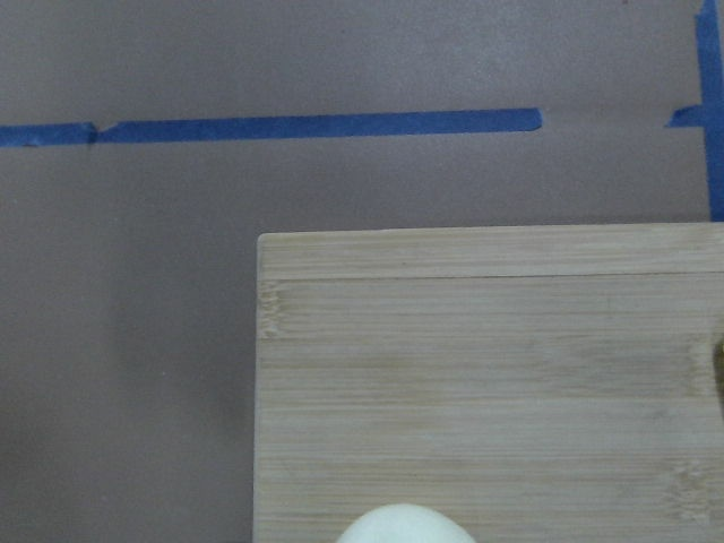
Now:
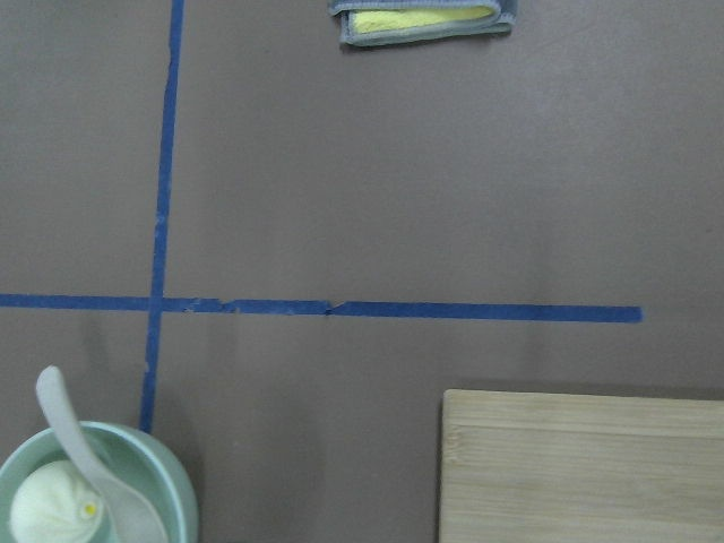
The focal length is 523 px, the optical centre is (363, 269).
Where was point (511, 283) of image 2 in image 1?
[361, 84]
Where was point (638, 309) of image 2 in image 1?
[535, 111]
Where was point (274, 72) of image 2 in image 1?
out of view
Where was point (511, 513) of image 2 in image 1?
[359, 405]
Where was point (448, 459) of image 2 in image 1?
[263, 332]
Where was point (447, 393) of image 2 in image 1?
[262, 237]
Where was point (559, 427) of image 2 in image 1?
[427, 271]
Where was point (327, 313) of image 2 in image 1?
[91, 141]
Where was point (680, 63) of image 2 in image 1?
out of view
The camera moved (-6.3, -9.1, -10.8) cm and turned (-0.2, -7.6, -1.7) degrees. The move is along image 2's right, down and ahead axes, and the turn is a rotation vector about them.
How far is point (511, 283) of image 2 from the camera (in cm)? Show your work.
Same point in image 1: (361, 84)
Lens distortion: small
With the camera's turn undone = (361, 84) rotated by (0.2, 7.6, 1.7) degrees = (436, 81)
Parallax in y = 81 - 283 = -202 px
Pixels from centre = 81 - 269 = -188 px
Depth = (focal length * move down - pixels from centre * move ahead) / parallax = (523 * (-9.1) - (-188) * (-10.8)) / (-202) = (-4759.3 - 2030.4) / (-202) = -6789.7 / (-202) = 33.6 cm
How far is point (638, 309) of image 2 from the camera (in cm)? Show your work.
Same point in image 1: (535, 111)
Lens distortion: small
With the camera's turn undone = (535, 111) rotated by (0.2, 7.6, 1.7) degrees = (621, 107)
Parallax in y = 107 - 309 = -202 px
Pixels from centre = 107 - 269 = -162 px
Depth = (focal length * move down - pixels from centre * move ahead) / parallax = (523 * (-9.1) - (-162) * (-10.8)) / (-202) = (-4759.3 - 1749.6) / (-202) = -6508.9 / (-202) = 32.2 cm
